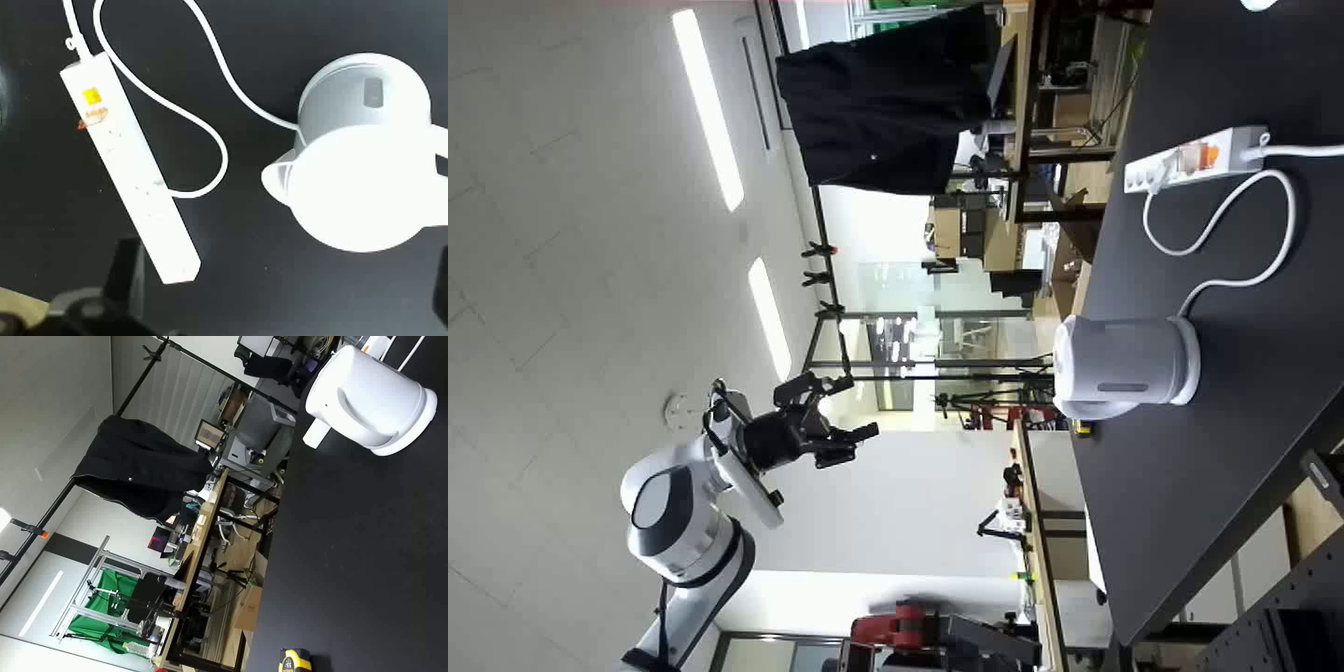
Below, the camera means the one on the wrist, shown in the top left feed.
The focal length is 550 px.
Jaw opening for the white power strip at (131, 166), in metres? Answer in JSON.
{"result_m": 0.060}
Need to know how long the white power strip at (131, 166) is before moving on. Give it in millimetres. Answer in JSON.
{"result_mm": 329}
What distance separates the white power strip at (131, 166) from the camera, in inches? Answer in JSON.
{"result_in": 27.3}
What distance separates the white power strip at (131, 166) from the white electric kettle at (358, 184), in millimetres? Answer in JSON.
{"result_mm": 320}
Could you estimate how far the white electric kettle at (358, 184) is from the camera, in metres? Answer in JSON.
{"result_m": 0.458}
